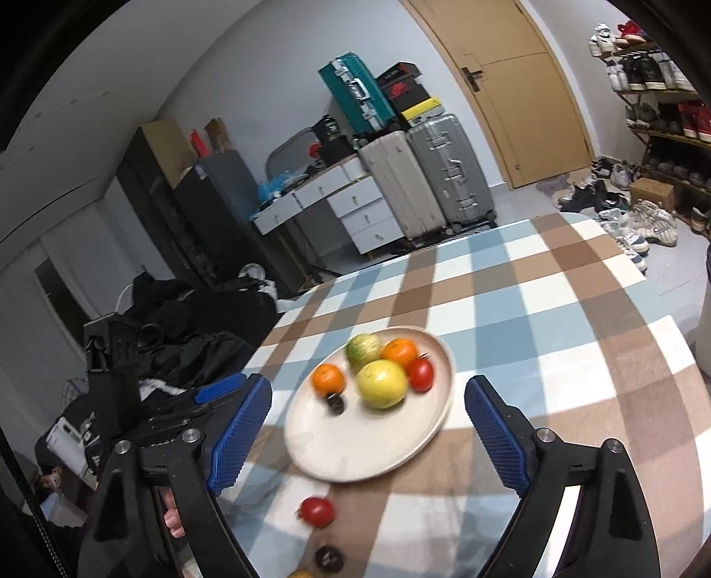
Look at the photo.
Operator: The spot at pixel (181, 387) is how far from the camera in metres?
Robot: 0.68 m
Operator: how far away is the spot at pixel (165, 227) from the camera in this shot
Answer in metres.
Robot: 2.30 m
Operator: Camera-to-spot at pixel (270, 246) range in metres?
Robot: 2.24 m
Operator: Tell me how far into the scene the spot at pixel (420, 217) sits, measured from the camera. Answer in metres.
Robot: 1.81 m
Operator: In terms of depth, which comes first from the camera: the spot at pixel (336, 499) or the spot at pixel (511, 359)?
Robot: the spot at pixel (336, 499)
Operator: How far back from the lens is the spot at pixel (530, 126) in metres?
Robot: 1.57 m
